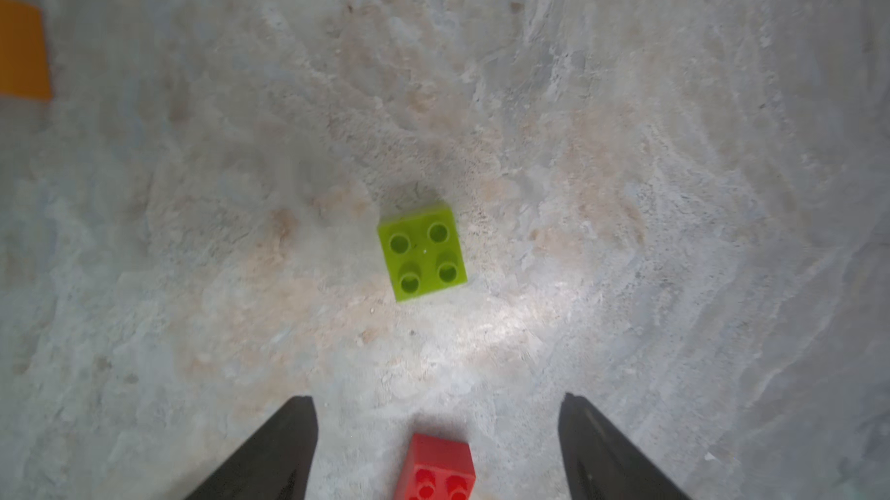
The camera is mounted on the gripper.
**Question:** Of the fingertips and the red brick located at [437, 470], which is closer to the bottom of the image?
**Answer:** The red brick located at [437, 470].

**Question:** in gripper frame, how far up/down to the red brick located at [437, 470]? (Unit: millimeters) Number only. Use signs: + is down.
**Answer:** 79

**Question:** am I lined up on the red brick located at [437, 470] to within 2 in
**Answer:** No.

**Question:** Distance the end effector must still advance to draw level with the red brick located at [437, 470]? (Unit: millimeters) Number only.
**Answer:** 26

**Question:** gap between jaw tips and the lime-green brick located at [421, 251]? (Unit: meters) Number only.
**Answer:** 0.06

